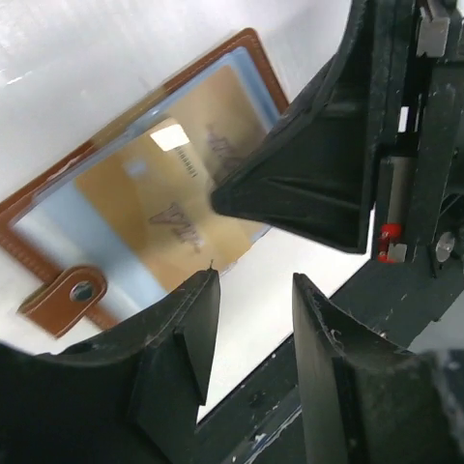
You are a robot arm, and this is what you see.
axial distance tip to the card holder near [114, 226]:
1.3 in
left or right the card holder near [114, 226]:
Left
